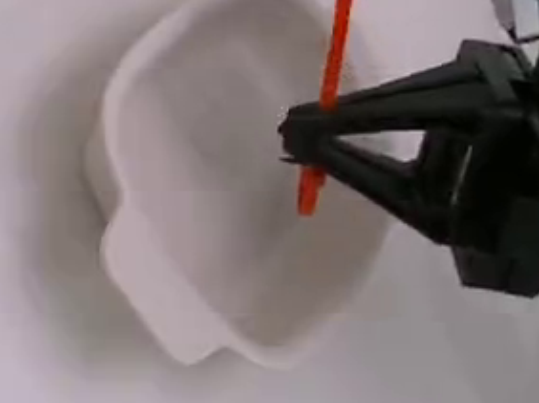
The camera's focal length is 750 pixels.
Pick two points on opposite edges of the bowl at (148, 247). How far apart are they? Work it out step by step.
Real size ~ 15.2 cm
Edges: (175, 8), (282, 361)
Size in pixels = sqrt((282 - 175)**2 + (361 - 8)**2) = 369 px
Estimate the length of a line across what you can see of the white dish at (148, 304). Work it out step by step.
Real size ~ 15.2 cm
Edges: (175, 8), (282, 361)
Size in pixels = sqrt((282 - 175)**2 + (361 - 8)**2) = 369 px
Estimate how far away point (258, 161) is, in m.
0.384
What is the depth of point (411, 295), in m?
0.461
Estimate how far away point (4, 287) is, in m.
0.256
